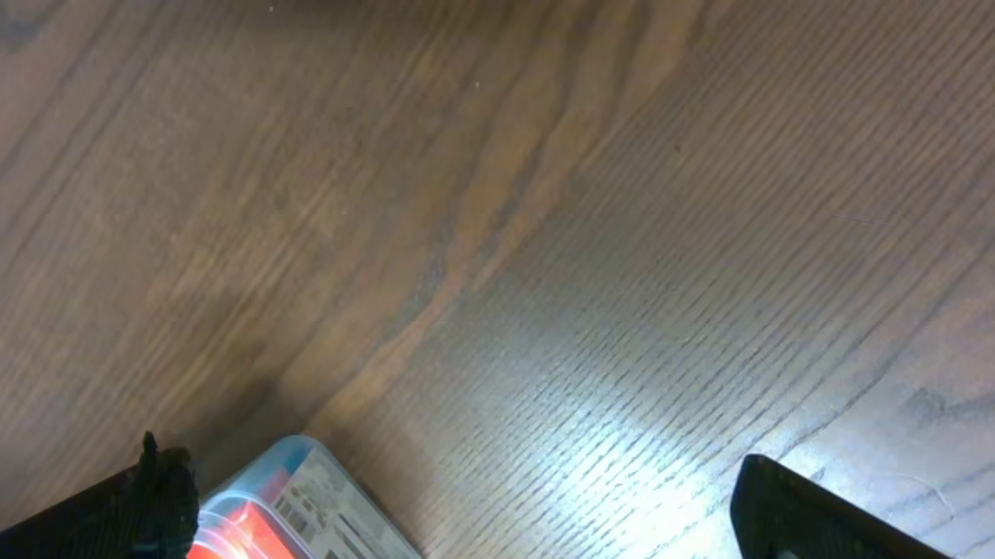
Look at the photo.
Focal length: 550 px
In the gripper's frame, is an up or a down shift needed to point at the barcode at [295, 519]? down
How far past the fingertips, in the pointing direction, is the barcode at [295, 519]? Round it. 4 inches
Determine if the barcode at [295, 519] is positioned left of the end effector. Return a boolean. true
